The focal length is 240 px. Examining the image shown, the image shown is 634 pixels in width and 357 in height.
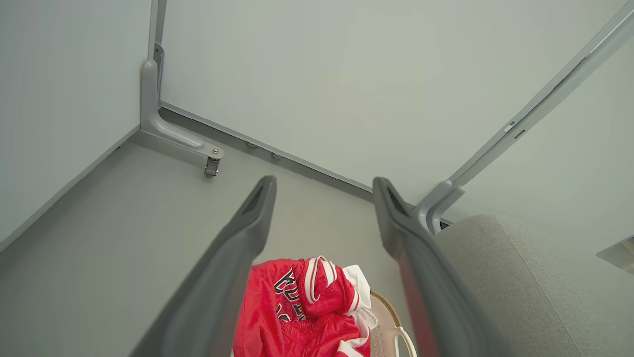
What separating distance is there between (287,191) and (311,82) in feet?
1.157

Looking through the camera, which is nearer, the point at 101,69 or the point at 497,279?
the point at 101,69

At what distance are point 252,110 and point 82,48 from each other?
16.31 inches

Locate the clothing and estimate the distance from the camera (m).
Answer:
(302, 307), 0.466 m

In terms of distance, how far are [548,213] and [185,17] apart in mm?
1441

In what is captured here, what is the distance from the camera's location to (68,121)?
37.0 centimetres

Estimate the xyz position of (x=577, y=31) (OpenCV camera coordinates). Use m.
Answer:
(0.651, -0.391, 0.551)

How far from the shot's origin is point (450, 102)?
68.9cm

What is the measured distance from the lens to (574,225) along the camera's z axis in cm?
99.0

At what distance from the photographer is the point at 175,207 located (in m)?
0.596

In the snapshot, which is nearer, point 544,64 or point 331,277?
point 331,277

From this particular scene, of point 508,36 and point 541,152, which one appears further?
point 541,152

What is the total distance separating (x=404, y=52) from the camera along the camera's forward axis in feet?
2.001

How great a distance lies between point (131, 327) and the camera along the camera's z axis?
0.402 m

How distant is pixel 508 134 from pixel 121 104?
1.061 m

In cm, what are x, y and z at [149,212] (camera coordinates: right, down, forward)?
(-40.5, 6.1, 55.7)

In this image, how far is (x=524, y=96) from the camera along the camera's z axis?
668 mm

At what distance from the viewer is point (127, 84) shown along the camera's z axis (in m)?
0.490
